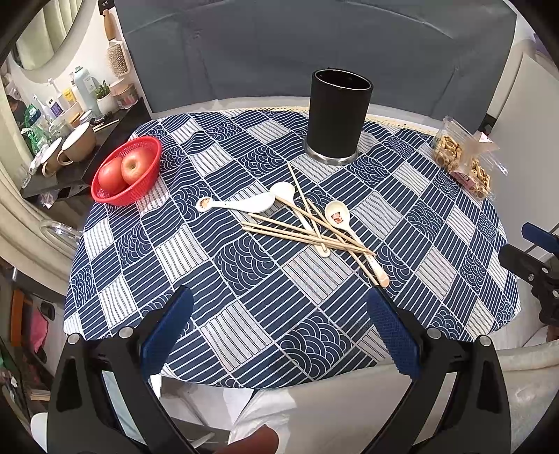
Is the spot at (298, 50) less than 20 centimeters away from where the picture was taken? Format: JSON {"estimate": false}
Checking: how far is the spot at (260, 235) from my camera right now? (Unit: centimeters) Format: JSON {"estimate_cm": 32.5}
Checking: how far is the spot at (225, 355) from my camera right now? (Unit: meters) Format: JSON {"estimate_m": 0.237}
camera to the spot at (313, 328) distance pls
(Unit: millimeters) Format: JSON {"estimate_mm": 256}
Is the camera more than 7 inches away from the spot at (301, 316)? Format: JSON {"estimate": true}
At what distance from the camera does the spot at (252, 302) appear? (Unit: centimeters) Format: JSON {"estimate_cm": 27.5}
